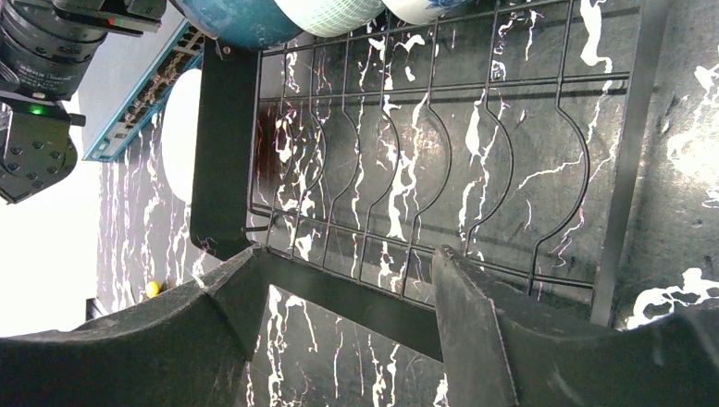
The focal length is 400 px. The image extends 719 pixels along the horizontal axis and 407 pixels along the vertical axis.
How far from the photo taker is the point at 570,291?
197 mm

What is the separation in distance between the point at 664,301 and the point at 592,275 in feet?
0.098

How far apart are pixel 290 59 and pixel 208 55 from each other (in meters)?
0.074

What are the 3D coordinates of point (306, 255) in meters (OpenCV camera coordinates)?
(-0.044, 0.044, 0.339)

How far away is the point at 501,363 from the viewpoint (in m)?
0.072

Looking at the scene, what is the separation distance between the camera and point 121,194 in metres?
0.668

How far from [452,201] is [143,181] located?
516 millimetres

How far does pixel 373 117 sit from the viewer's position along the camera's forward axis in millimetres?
287

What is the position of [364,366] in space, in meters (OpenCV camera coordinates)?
(0.004, 0.120, 0.295)

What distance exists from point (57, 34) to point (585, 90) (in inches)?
12.76

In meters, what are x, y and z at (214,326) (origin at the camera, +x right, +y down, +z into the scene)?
(-0.035, 0.030, 0.096)

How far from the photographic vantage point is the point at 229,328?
10.6 cm

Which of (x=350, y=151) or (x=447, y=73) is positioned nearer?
(x=447, y=73)

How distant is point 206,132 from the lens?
315mm

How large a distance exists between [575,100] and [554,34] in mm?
36

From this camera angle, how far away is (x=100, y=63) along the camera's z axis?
593 millimetres

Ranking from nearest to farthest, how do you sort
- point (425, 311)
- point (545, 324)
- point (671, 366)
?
point (671, 366)
point (545, 324)
point (425, 311)

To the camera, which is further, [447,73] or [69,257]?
[69,257]

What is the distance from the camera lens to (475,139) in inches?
9.14

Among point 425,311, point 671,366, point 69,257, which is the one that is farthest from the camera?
point 69,257

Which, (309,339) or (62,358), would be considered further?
(309,339)

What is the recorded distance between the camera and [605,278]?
0.180 metres

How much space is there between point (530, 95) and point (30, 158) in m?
0.357
